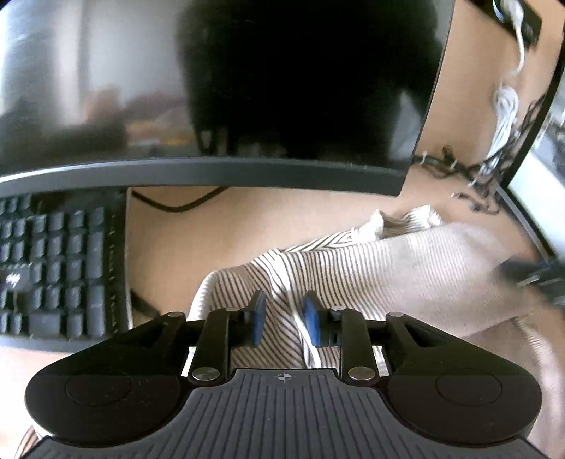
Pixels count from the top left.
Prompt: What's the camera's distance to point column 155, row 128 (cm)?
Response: About 12.4 centimetres.

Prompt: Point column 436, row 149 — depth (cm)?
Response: About 37.3 centimetres.

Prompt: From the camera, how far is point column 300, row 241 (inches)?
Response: About 9.9 inches.

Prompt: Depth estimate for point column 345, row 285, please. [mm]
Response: About 183 millimetres.

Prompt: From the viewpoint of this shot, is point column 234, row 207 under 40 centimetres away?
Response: Yes.

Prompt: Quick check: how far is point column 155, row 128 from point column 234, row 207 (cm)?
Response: About 14.7 centimetres.

